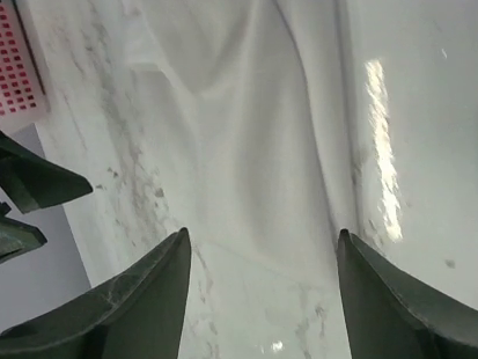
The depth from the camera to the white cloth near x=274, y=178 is 22.9 cm.
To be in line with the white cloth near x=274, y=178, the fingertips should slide 0.5 cm to the right.
